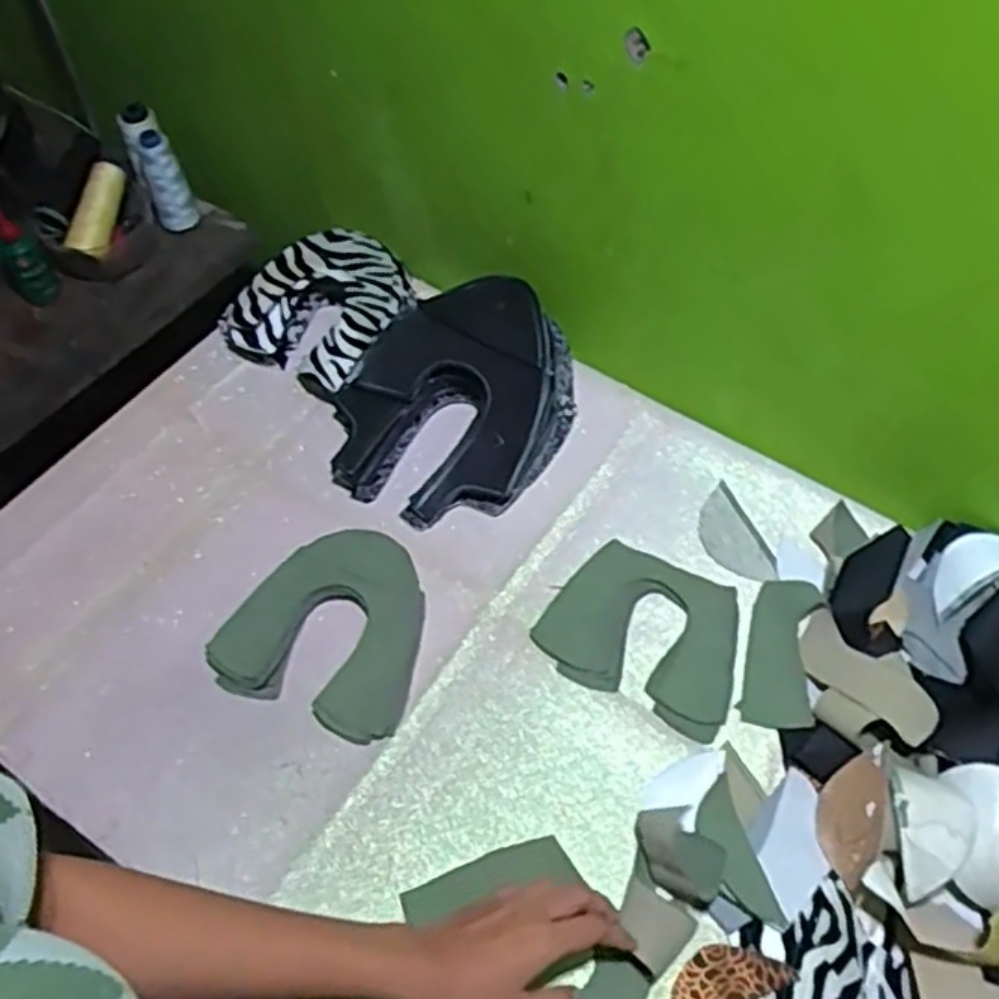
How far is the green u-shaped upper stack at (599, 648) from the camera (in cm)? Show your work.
Edge pixels: (535, 622), (726, 716)
True size ≈ 17.5 cm
Size in pixels = √((726 - 535)² + (716 - 622)²) = 213 px
Focal length ≈ 890 px
Depth = focal length · true size / size in pixels = 890 · 17.5 / 213 = 73.1 cm
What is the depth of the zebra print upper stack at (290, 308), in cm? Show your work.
Edge pixels: (368, 235), (258, 364)
True size ≈ 17.1 cm
Size in pixels = √((368 - 258)² + (364 - 235)²) = 170 px
Depth = focal length · true size / size in pixels = 890 · 17.1 / 170 = 89.5 cm
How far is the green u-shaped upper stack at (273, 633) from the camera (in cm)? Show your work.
Edge pixels: (207, 644), (399, 723)
True size ≈ 17.3 cm
Size in pixels = √((399 - 207)² + (723 - 644)²) = 208 px
Depth = focal length · true size / size in pixels = 890 · 17.3 / 208 = 74.0 cm
